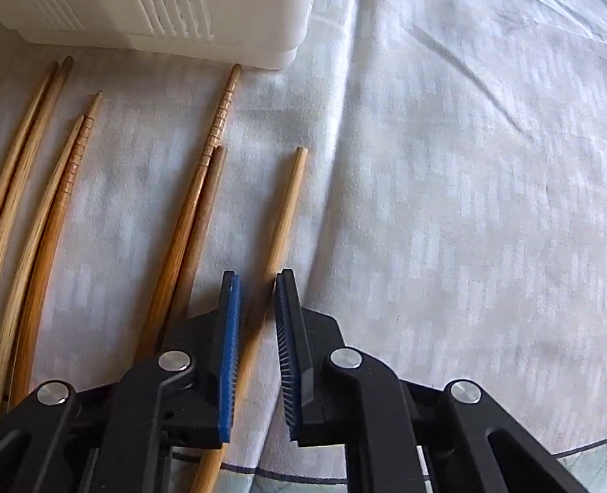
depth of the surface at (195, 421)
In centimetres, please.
7.0 centimetres.

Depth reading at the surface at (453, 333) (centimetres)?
13.6 centimetres.

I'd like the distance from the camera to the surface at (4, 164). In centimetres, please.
12.5 centimetres.

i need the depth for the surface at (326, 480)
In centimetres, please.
12.7 centimetres.

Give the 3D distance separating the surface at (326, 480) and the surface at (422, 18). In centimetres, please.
19.4 centimetres.

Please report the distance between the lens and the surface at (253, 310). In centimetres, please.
13.0 centimetres.

